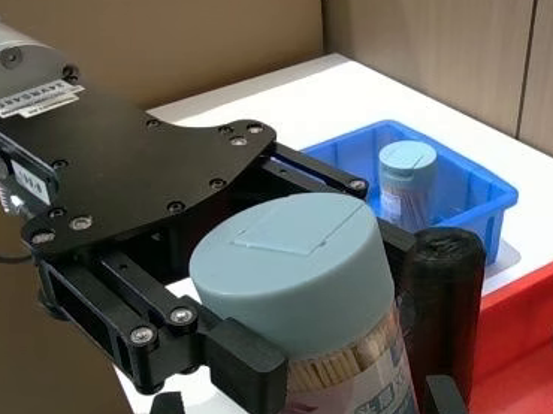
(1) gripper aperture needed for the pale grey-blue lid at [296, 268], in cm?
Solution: 4.4 cm
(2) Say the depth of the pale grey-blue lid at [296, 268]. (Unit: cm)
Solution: 13.1 cm
